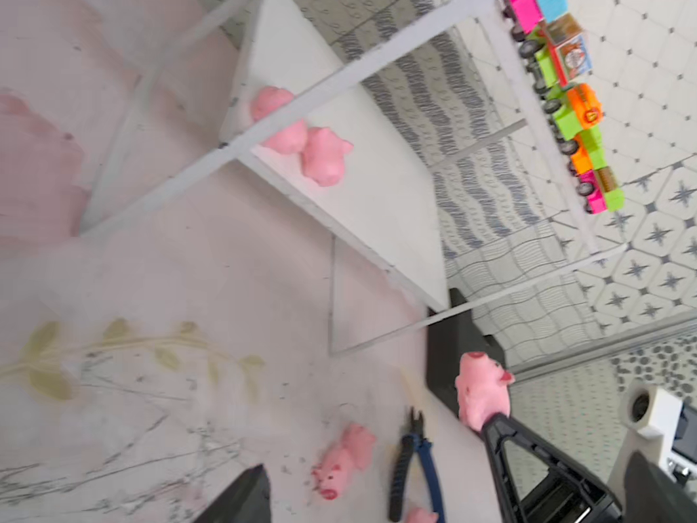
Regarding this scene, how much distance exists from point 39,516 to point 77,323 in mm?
111

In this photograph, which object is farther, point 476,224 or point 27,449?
point 476,224

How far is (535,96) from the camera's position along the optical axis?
0.252m

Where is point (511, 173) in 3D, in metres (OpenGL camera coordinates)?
(0.269, 0.136, -0.683)

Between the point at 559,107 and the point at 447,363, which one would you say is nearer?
the point at 559,107

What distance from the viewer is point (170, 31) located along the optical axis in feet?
1.743

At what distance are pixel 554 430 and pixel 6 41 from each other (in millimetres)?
1016

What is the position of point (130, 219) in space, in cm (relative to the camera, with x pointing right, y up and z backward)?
(-14.7, 2.9, -35.3)

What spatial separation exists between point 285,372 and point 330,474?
4.21 inches

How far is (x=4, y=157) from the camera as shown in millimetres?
362

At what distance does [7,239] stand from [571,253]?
0.768m

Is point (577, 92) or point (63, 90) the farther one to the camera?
point (63, 90)

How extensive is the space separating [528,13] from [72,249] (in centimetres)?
35.1

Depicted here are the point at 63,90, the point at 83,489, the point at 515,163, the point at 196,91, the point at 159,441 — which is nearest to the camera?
the point at 83,489

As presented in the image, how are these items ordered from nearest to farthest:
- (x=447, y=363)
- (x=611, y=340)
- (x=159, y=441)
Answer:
1. (x=159, y=441)
2. (x=447, y=363)
3. (x=611, y=340)

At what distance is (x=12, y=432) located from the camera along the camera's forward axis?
0.316 m

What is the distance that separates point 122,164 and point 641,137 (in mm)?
666

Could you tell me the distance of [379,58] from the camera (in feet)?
0.755

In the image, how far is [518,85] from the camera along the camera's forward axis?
0.246 metres

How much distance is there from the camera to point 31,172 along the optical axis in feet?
1.225

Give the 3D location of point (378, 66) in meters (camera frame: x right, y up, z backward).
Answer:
(0.017, 0.097, -0.234)

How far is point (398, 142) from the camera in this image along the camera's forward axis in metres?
0.519

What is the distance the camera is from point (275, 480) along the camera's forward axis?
0.445 metres
